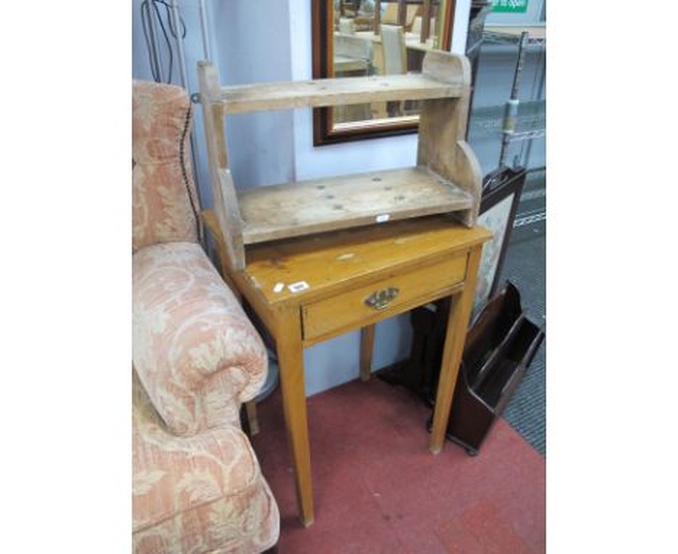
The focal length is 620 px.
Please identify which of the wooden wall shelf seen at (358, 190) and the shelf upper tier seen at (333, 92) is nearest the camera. The shelf upper tier
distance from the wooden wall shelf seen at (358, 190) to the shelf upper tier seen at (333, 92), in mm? 290 millimetres
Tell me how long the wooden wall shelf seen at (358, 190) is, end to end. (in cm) 62.1 centimetres
